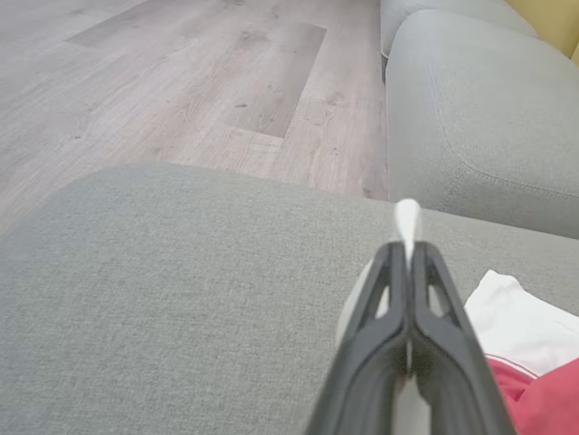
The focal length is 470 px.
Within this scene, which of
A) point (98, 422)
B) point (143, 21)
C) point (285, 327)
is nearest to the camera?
point (98, 422)

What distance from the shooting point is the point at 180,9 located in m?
2.122

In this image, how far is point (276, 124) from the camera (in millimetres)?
1389

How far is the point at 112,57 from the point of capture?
1.582 metres

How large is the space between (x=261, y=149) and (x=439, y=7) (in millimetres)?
817

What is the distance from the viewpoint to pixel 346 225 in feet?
1.379

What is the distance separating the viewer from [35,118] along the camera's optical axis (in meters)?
1.219

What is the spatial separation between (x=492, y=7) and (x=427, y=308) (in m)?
1.973

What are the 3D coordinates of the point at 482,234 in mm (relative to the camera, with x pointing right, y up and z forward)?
(188, -17, 439)

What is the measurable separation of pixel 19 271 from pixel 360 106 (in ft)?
4.520

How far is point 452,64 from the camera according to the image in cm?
97.2

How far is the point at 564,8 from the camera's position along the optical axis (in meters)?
1.538

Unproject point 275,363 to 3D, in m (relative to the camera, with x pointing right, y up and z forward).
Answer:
(-0.008, -0.087, 0.291)

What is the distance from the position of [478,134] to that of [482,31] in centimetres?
73.8

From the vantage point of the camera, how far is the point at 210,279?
0.347 meters

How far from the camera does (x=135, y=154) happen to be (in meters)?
1.153

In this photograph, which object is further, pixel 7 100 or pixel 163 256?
pixel 7 100

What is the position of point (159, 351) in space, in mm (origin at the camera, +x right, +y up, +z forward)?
(-73, -78, 298)

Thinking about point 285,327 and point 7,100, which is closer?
point 285,327

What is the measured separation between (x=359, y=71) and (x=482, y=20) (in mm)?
583

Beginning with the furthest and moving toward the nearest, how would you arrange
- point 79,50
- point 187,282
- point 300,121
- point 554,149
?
point 79,50 > point 300,121 > point 554,149 > point 187,282

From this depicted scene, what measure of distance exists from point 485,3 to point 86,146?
1.495m

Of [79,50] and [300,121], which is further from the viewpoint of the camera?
[79,50]
